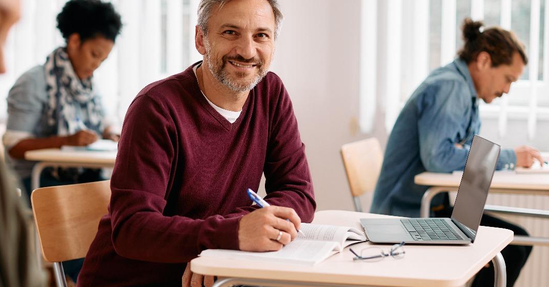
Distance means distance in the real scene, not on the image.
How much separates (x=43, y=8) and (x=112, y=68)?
569mm

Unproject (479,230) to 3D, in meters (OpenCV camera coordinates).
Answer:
(0.48, 0.20, 1.52)

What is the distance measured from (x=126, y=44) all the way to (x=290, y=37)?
100 cm

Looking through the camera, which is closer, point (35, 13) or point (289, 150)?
point (289, 150)

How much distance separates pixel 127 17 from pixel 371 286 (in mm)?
2937

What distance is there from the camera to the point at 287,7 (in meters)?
3.33

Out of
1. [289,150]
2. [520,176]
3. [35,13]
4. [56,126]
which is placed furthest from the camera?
[35,13]

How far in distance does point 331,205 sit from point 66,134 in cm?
137

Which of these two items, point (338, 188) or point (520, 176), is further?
point (338, 188)

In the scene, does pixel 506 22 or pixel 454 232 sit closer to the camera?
pixel 454 232

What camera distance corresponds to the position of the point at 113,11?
3.29 meters

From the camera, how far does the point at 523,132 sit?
10.4 ft

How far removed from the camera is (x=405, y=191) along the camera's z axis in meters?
2.50

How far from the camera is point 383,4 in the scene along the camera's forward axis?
3.25m

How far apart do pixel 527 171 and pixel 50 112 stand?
2.09 m

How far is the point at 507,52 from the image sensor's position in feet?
8.58

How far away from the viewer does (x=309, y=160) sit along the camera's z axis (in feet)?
11.2

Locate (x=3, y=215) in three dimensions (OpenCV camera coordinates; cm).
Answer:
(-21, 6, 50)

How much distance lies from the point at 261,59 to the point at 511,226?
1466 millimetres

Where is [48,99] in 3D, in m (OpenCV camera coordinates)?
(-1.04, -0.20, 3.02)

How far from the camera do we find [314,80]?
3.33 meters

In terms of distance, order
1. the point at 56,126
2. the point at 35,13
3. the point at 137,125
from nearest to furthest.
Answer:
the point at 137,125 < the point at 56,126 < the point at 35,13

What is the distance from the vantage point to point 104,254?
1.43 meters
